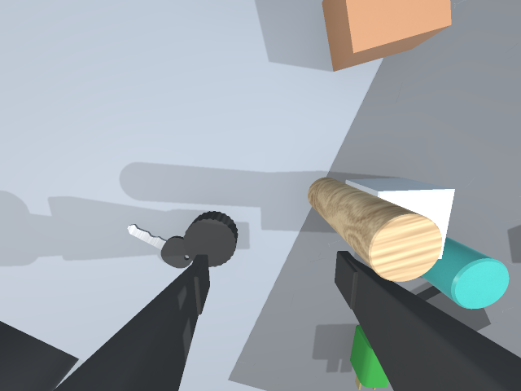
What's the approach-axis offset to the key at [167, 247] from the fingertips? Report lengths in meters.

Around 0.035 m.

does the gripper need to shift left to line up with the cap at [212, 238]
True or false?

True.

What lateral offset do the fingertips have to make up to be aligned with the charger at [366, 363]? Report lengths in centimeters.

7.4 cm to the right.

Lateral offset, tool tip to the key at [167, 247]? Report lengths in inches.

2.9 in to the left.

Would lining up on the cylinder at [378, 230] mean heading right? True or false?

True.

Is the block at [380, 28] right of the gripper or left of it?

Right.

